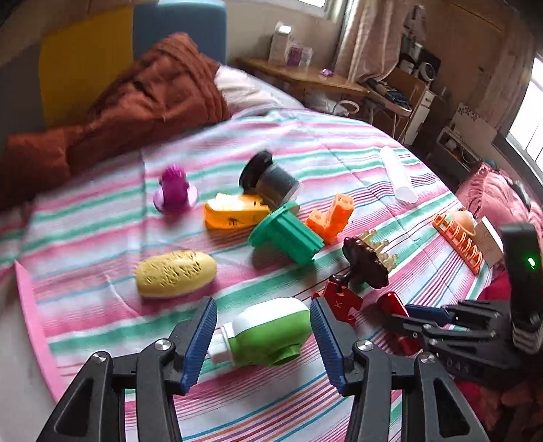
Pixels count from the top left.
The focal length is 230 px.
farther of point (105, 215) and point (227, 99) - point (227, 99)
depth to point (160, 206) - 24.2 cm
farther from lens, point (223, 201) or point (102, 294) - point (223, 201)
point (143, 249) range from camera - 20.0 cm
point (87, 126) depth (from camera) - 24.0 cm
point (87, 126) / point (102, 294) distance - 26.6 cm
